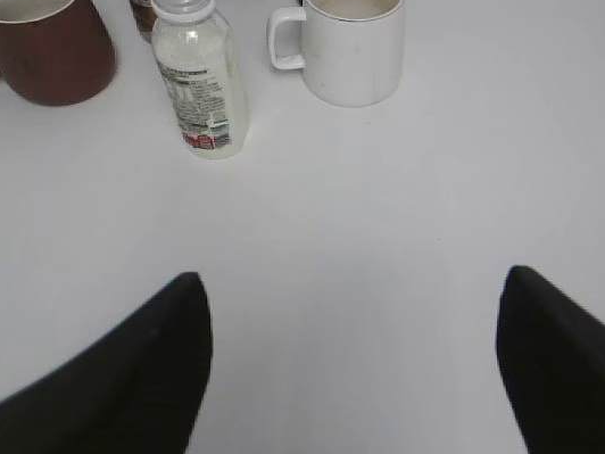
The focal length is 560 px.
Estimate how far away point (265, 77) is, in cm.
50.0
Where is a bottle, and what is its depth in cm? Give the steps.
Location: (191, 33)
Opposite edges: (160, 71), (233, 52)
Size in pixels = sqrt((233 - 160)**2 + (71 - 52)**2) = 75 px
True size ~ 5.0 cm
Distance from the camera = focal length * true size / size in pixels = 560 * 5.0 / 75 = 37.3 cm
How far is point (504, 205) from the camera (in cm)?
42.5
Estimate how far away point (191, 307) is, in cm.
10.9
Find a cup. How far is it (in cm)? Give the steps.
Location: (367, 65)
Opposite edges: (267, 34), (403, 34)
Size in pixels = 403 - 267 = 136 px
True size ~ 10.9 cm
Distance from the camera = focal length * true size / size in pixels = 560 * 10.9 / 136 = 44.9 cm
